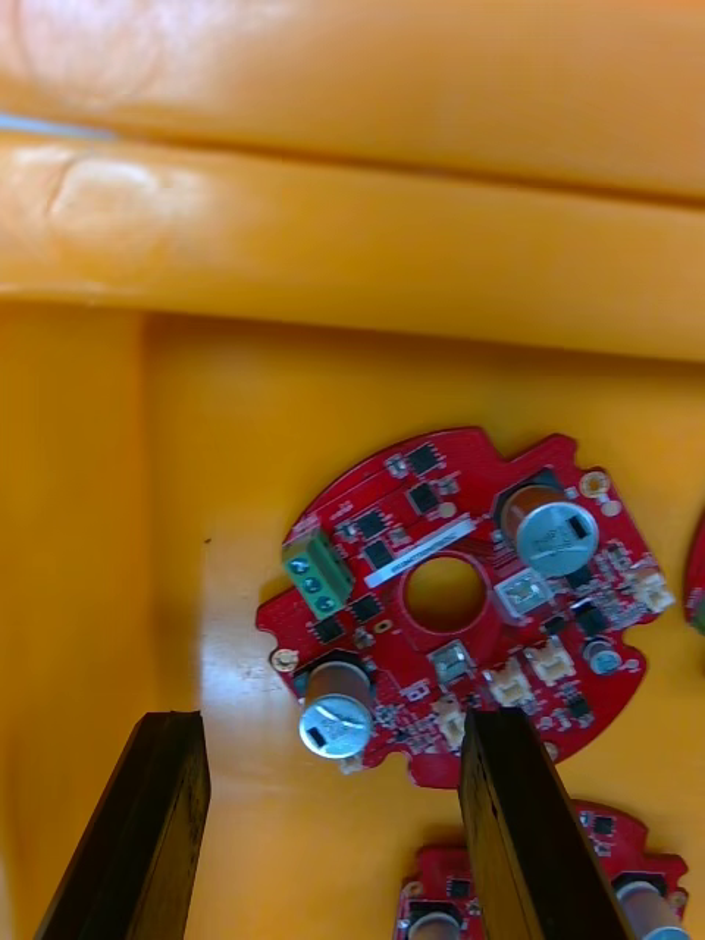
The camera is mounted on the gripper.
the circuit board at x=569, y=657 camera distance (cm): 14
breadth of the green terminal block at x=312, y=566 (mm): 18
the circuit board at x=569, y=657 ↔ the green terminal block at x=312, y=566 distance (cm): 7
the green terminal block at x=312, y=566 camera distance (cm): 12
